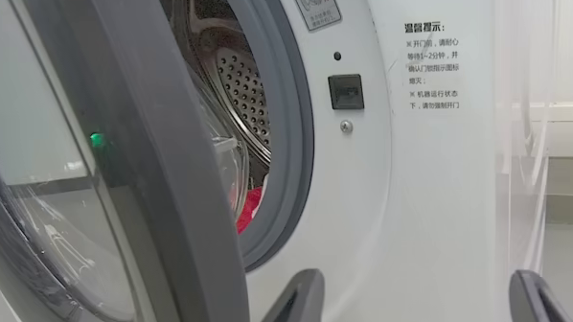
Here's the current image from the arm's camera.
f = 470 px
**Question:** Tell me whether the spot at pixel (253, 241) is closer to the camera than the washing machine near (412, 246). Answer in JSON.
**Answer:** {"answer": false}

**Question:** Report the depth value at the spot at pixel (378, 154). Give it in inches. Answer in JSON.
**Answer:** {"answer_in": 11.5}

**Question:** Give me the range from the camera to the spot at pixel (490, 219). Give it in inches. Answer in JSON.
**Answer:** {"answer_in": 9.8}

